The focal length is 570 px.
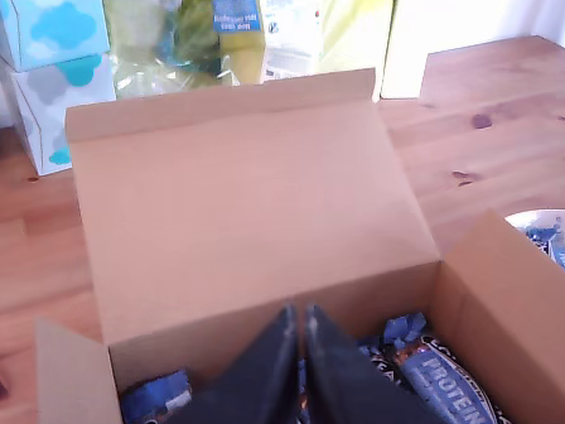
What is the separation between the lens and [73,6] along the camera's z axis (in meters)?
0.50

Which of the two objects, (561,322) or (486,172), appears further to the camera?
(486,172)

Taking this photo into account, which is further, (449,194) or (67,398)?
(449,194)

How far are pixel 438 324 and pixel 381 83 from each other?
40.8 cm

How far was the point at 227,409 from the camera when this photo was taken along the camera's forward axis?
86 mm

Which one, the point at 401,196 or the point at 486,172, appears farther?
the point at 486,172

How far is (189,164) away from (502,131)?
426 millimetres

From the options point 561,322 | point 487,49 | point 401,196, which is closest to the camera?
point 561,322

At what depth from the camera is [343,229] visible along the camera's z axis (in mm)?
375

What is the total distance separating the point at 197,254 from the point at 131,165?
68 millimetres

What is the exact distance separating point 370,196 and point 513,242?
9.4 centimetres

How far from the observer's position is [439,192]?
22.01 inches

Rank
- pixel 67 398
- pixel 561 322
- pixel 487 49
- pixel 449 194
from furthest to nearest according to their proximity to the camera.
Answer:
1. pixel 487 49
2. pixel 449 194
3. pixel 561 322
4. pixel 67 398

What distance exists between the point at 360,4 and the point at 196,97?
39.1cm

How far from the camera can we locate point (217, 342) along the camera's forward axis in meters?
0.35

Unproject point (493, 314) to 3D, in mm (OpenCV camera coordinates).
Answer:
(131, 63, 355)

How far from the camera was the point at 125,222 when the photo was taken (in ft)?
1.11

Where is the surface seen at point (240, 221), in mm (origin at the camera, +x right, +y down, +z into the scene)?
(-27, 6, 357)

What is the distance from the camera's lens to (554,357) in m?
0.32

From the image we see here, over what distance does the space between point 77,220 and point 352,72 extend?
0.914 feet

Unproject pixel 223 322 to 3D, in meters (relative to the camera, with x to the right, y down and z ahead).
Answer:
(-0.035, 0.066, 0.341)

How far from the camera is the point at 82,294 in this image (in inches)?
17.61

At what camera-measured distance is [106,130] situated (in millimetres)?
354
